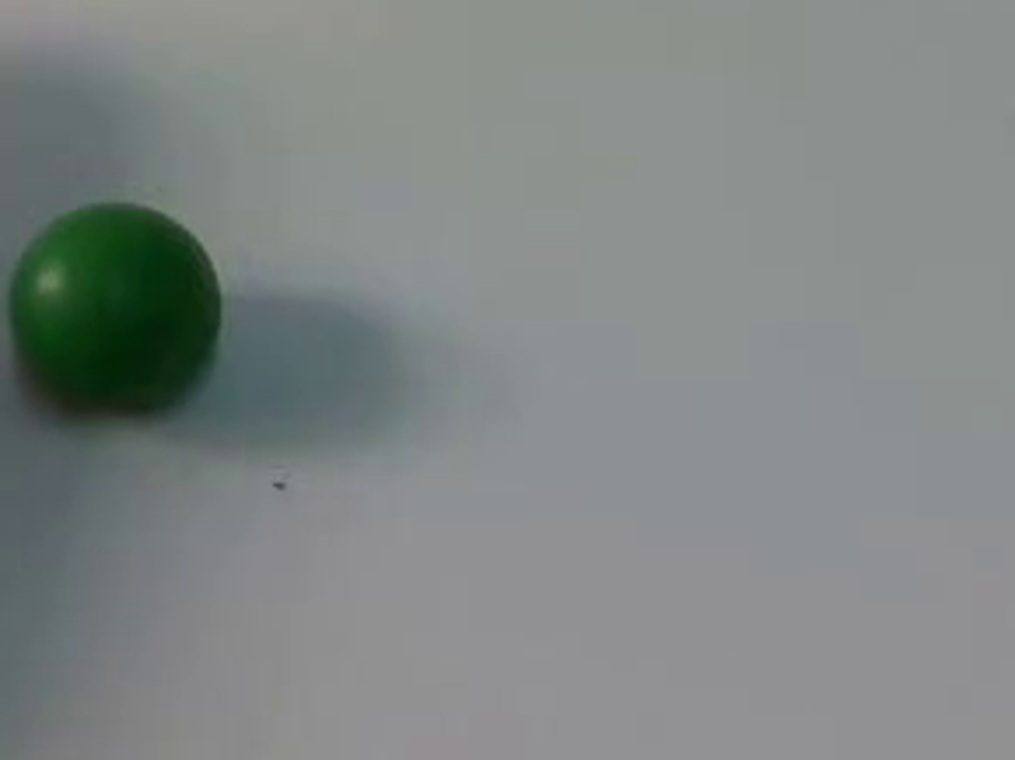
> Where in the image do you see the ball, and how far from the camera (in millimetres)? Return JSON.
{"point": [117, 302], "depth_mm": 443}
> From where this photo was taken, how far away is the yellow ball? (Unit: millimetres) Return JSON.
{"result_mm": null}
